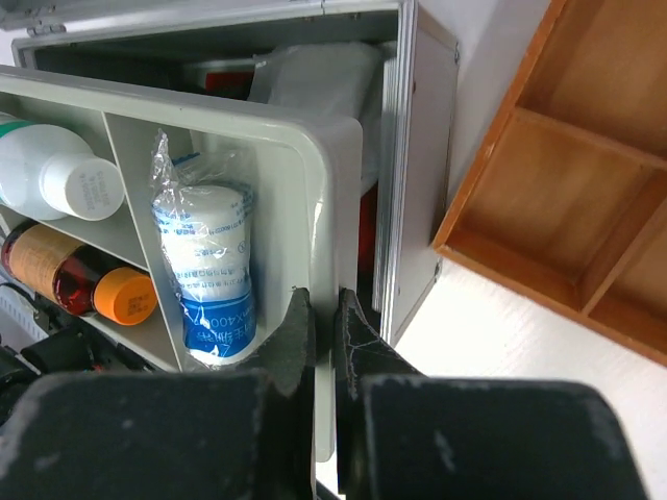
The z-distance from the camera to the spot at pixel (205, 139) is 6.3 inches.
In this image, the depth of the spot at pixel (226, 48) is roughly 10.0 inches.
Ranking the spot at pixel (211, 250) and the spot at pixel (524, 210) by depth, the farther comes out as the spot at pixel (524, 210).
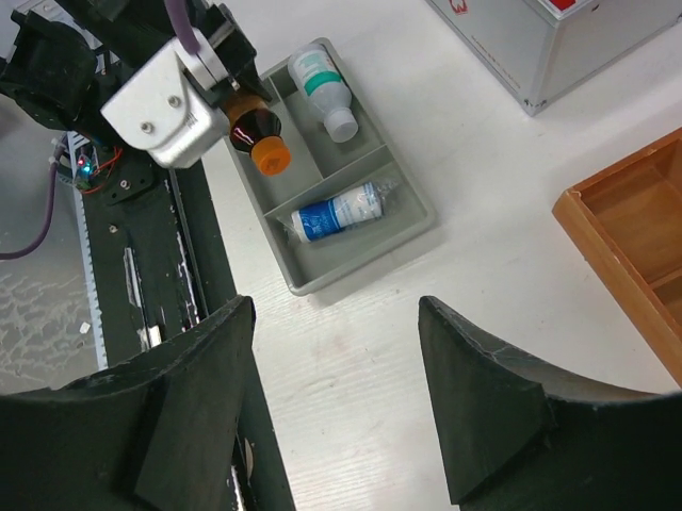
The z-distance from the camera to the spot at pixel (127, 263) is 18.0 inches.
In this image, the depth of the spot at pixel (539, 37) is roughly 11.7 inches.
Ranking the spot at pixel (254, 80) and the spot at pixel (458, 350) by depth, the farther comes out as the spot at pixel (254, 80).
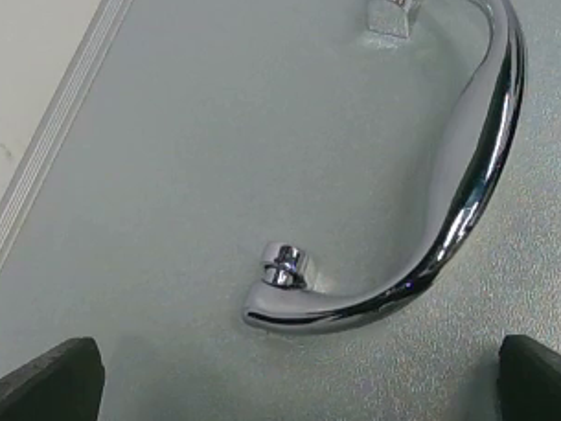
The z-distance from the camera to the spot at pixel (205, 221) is 6.6 inches.
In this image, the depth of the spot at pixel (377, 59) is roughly 6.9 inches.
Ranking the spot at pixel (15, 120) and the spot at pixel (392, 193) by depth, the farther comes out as the spot at pixel (15, 120).
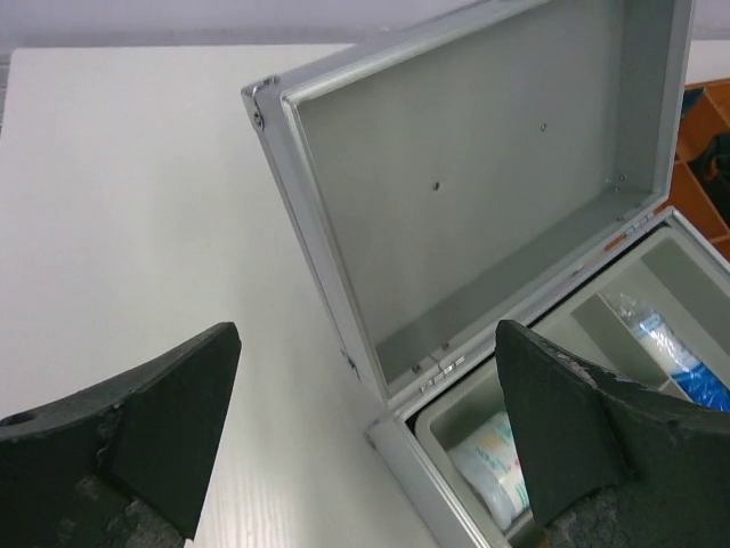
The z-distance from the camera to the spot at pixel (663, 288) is 12.3 inches.
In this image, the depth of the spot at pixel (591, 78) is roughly 10.7 inches.
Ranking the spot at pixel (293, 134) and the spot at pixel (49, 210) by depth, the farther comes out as the spot at pixel (49, 210).
